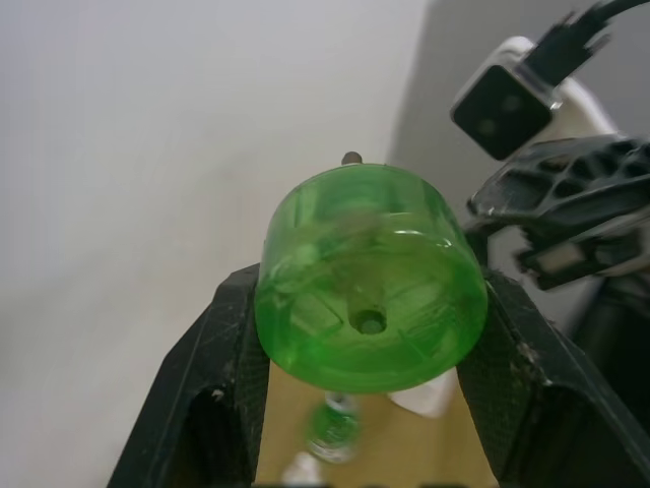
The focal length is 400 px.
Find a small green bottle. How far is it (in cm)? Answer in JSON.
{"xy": [371, 299], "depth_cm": 6.8}
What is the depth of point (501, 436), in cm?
6.6
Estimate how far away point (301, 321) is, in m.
0.070
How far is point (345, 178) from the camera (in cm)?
7.7
